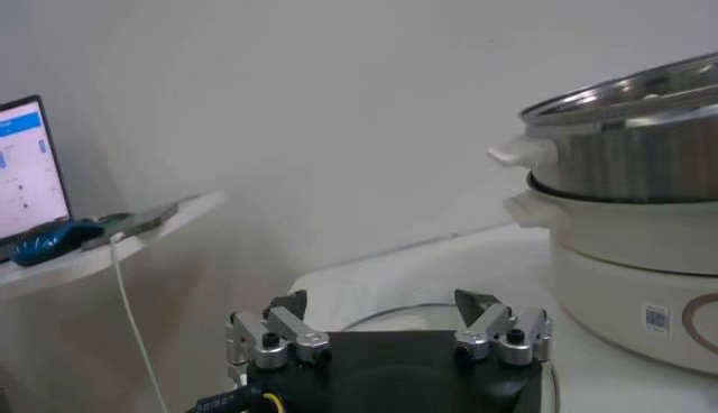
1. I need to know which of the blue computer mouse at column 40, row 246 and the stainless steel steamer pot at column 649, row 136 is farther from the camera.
The blue computer mouse is more distant.
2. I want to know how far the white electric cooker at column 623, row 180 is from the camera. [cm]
The white electric cooker at column 623, row 180 sits about 27 cm away.
